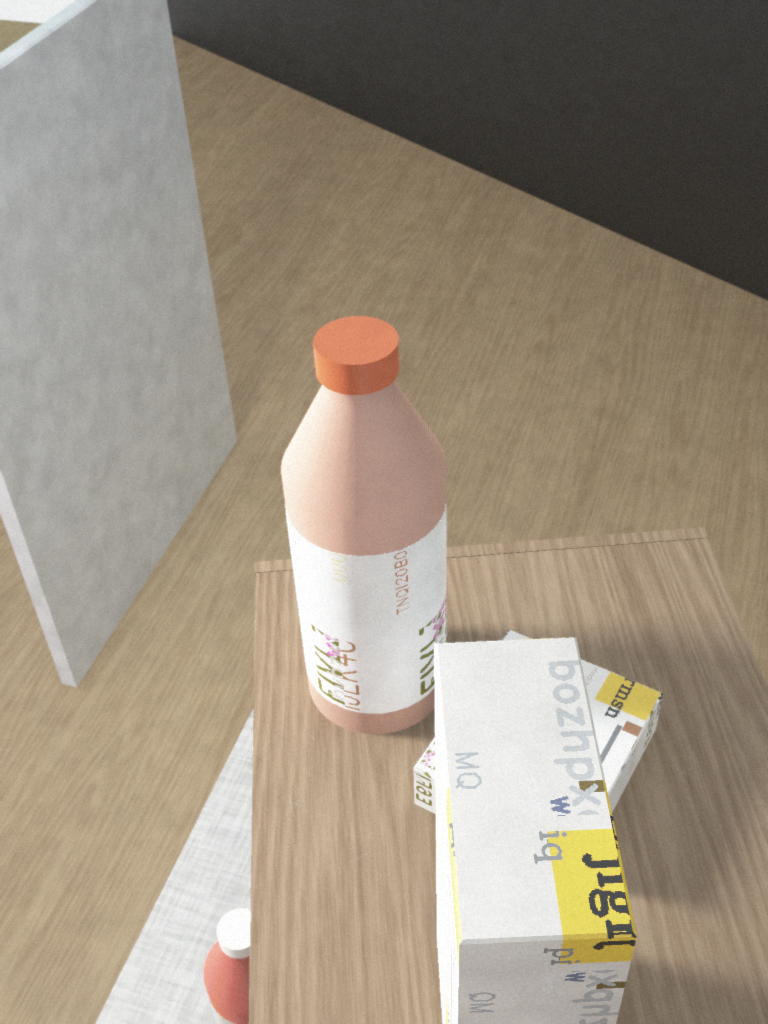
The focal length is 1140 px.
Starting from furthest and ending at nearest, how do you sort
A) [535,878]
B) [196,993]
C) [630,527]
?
[630,527] > [196,993] > [535,878]

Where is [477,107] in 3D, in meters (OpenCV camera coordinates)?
(0.317, -1.372, 3.859)

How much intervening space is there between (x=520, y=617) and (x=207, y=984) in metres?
0.435

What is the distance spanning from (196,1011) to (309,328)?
8.417ft

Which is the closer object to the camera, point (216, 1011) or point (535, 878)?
point (535, 878)

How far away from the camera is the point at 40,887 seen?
6.700 ft

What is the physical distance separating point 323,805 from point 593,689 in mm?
125

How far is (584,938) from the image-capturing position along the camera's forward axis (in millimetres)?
252

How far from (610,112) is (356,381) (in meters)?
3.338

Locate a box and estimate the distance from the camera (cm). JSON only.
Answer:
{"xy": [525, 841], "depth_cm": 26.9}

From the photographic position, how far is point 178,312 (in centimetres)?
249.6

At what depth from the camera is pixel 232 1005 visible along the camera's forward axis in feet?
2.635

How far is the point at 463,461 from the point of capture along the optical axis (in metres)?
2.861

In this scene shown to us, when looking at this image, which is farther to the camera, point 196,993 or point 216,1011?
point 196,993

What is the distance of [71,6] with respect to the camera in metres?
1.948

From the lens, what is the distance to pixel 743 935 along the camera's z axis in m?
0.431

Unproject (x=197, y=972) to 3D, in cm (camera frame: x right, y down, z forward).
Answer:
(-15.8, 39.1, 96.6)

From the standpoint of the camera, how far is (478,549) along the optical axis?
58.7 cm
